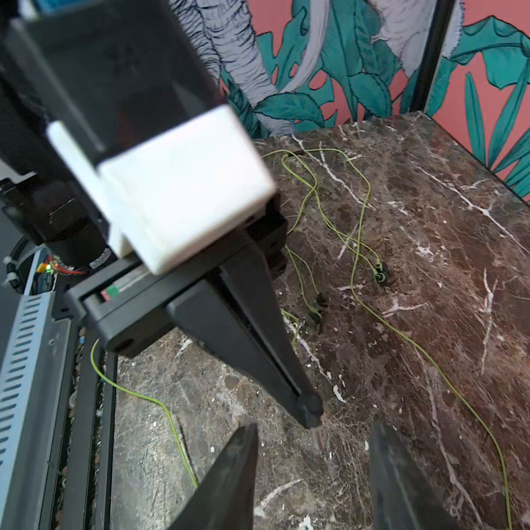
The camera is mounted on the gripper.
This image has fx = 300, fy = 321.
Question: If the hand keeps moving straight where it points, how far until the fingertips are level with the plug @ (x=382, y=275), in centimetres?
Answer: 33.4 centimetres from the fingertips.

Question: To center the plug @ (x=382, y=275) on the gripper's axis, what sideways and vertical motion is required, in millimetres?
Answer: You'd move 105 millimetres to the right and 114 millimetres down.

